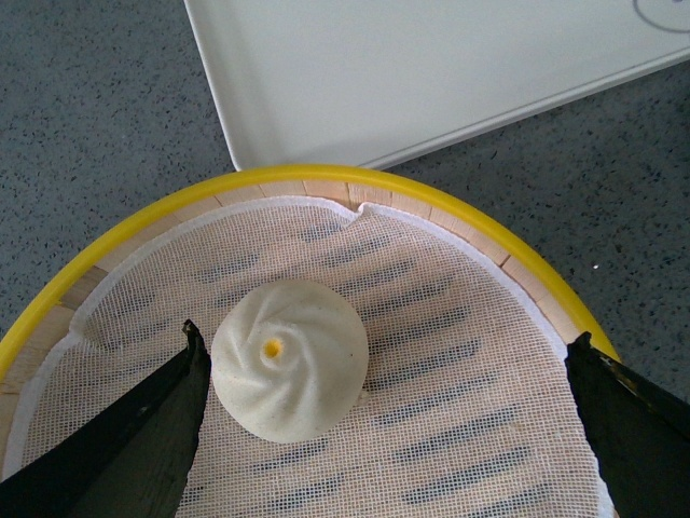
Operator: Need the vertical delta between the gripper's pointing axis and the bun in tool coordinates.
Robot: 28 mm down
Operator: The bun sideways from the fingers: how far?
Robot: 27 mm to the left
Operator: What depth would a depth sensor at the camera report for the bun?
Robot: 140 mm
